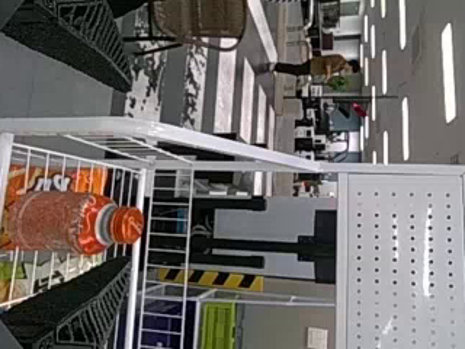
To grasp the orange bottle, what opening width is needed?
1: 94 millimetres 2: 158 millimetres 3: 56 millimetres 4: 34 millimetres
3
i need the depth for the orange bottle
1: 153 millimetres 2: 76 millimetres 3: 306 millimetres
3
How long is the orange bottle in actual size?
1: 134 millimetres 2: 226 millimetres 3: 381 millimetres 4: 644 millimetres
1
